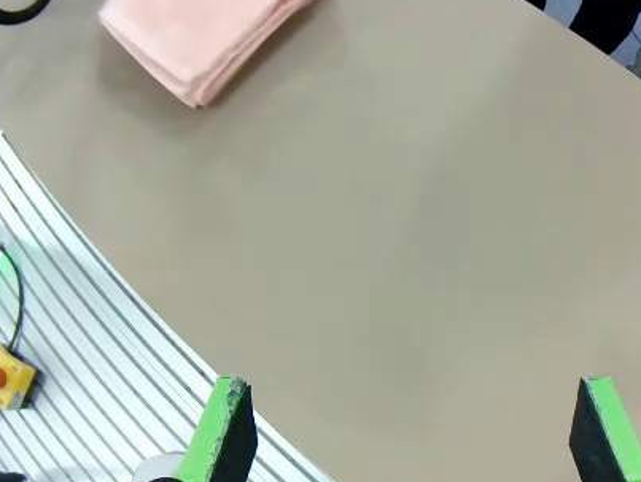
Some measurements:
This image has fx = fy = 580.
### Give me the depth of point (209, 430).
Maybe 12.5 cm.

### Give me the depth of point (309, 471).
70.4 cm, roughly.

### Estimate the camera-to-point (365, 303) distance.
Roughly 60.3 cm from the viewpoint.

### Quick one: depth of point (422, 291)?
Looks like 59.6 cm.

